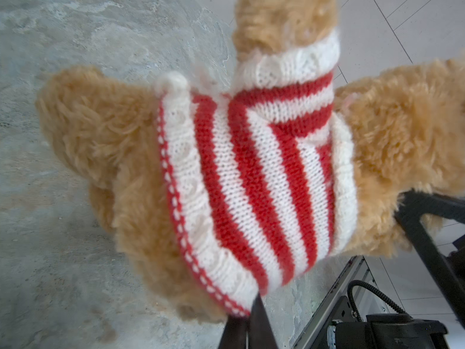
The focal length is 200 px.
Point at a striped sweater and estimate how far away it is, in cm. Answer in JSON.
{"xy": [257, 145], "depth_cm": 6.9}
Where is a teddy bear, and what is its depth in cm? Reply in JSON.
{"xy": [249, 181], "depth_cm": 7.0}
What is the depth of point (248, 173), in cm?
6.9
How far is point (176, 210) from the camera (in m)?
0.063
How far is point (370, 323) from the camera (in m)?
0.298
